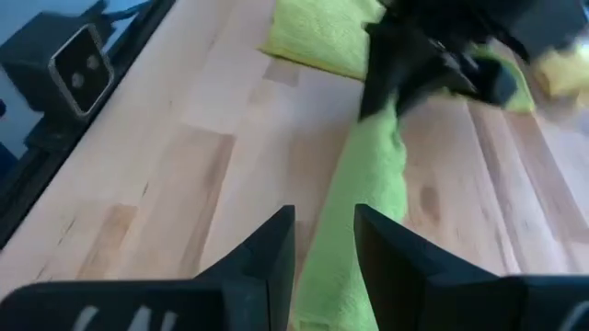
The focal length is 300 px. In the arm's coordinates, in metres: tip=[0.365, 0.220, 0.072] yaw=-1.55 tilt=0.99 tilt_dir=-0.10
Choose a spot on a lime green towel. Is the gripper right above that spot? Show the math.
Lime green towel: at (332, 303)
Spot straight below the gripper: (288, 277)
Error right in the picture ≈ 0.024 m
Error up in the picture ≈ -0.014 m
Picture right, in the arm's axes = (cos(yaw), sin(yaw)) = (cos(-1.55), sin(-1.55)) = (0.021, -1.000)
Picture up, in the arm's axes = (-sin(yaw), cos(yaw)) = (1.000, 0.021)
Move = error right × picture right + error up × picture up = 0.024 × (0.021, -1.000) + (-0.014) × (1.000, 0.021) = (-0.013, -0.024) m
Goal = tip + move = (0.365, 0.220) + (-0.013, -0.024) = (0.352, 0.196) m
Length of the move = √((-0.013)² + (-0.024)²) = 0.027 m
Lined up (within 0.02 m)? 0.027 ≥ 0.02, so no
